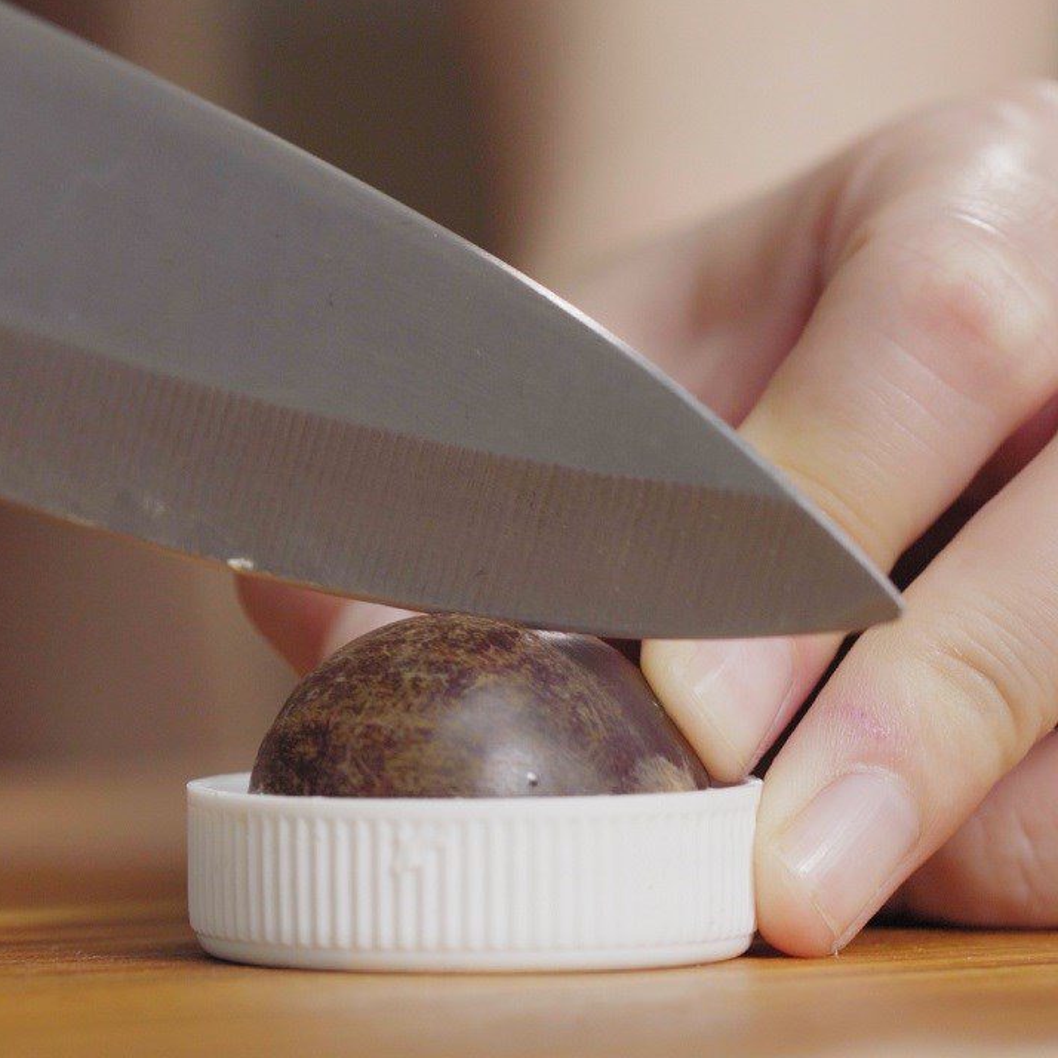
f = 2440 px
distance camera the chestnut at x=473, y=720
Report lengths in cm.
17.7
Measure the white plastic bottle cap at x=471, y=880 to pixel x=297, y=263, straight line. Report lengths in cm.
4.6
What's the camera depth reading for the white plastic bottle cap at x=471, y=880, in cm?
17.4
